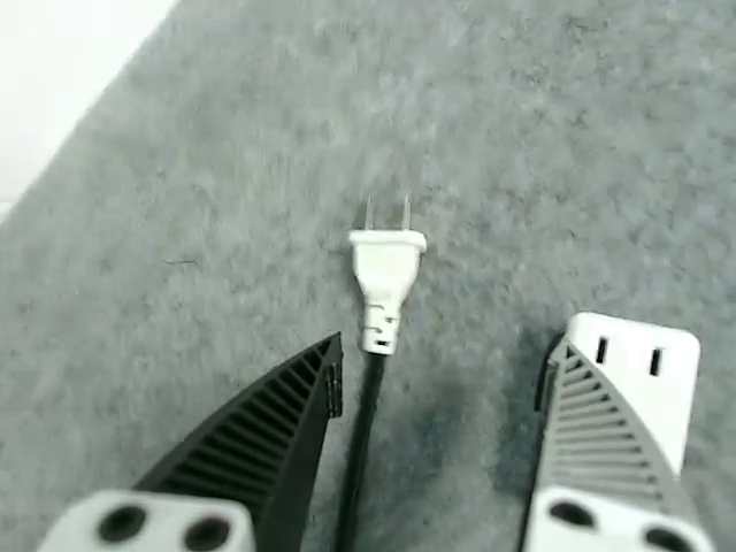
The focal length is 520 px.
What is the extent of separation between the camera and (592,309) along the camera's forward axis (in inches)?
5.92

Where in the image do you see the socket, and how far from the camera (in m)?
(636, 368), 0.126 m

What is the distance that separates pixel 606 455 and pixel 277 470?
0.06m

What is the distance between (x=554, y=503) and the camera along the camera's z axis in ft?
0.24

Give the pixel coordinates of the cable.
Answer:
(362, 437)

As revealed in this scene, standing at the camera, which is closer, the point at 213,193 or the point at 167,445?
the point at 167,445

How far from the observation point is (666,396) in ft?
0.40

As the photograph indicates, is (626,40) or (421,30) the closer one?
(626,40)

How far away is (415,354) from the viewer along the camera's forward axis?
0.541ft

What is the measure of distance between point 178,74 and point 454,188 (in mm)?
142

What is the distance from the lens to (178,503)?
0.07 m

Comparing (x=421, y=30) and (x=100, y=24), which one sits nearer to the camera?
(x=421, y=30)

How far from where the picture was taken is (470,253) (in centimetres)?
16.7

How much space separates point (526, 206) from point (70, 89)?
0.733 feet

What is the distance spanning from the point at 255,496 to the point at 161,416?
0.12 m

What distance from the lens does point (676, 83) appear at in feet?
0.52

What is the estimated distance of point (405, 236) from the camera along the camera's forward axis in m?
0.17

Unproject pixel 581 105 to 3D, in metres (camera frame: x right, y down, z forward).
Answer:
(0.068, -0.055, 0.167)

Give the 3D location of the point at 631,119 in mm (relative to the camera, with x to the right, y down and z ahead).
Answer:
(81, -48, 161)

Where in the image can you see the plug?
(388, 267)
